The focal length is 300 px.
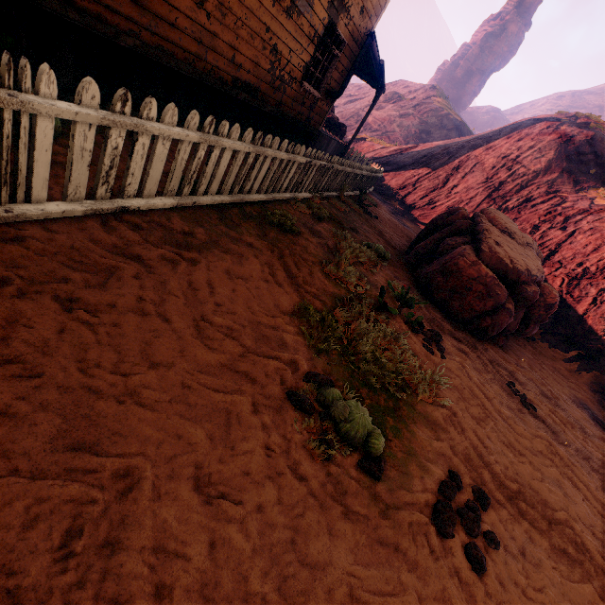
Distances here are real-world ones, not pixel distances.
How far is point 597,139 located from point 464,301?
49.5ft

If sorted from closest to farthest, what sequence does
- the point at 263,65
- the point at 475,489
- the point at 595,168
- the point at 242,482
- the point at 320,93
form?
the point at 242,482
the point at 475,489
the point at 263,65
the point at 320,93
the point at 595,168

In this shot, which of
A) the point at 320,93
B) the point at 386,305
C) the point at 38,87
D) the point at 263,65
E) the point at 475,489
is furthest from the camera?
the point at 320,93

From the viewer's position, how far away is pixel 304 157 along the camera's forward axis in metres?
5.43

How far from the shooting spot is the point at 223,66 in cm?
589

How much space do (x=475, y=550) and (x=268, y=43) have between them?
8584 millimetres

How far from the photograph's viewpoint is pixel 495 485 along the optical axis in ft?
8.95

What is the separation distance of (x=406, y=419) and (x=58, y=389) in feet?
8.44

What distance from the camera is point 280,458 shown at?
1.79 meters

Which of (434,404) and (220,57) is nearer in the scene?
(434,404)

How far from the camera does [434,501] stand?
2182 mm

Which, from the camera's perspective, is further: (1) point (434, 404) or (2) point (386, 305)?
(2) point (386, 305)

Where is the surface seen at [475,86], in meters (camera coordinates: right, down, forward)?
(36.68, -45.68, 63.97)

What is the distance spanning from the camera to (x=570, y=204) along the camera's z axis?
11.5 m

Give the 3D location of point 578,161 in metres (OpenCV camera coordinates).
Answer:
(11.96, -6.13, 13.12)

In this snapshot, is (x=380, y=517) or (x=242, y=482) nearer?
(x=242, y=482)

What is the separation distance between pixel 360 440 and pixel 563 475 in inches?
131

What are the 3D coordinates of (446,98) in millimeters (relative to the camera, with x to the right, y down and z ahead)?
(22294, -31504, 46781)

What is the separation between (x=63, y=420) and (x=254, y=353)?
124 centimetres

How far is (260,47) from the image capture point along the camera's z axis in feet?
20.7

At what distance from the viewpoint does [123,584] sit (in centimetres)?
111

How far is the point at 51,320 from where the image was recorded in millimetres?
1747

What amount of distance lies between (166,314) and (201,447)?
40.6 inches
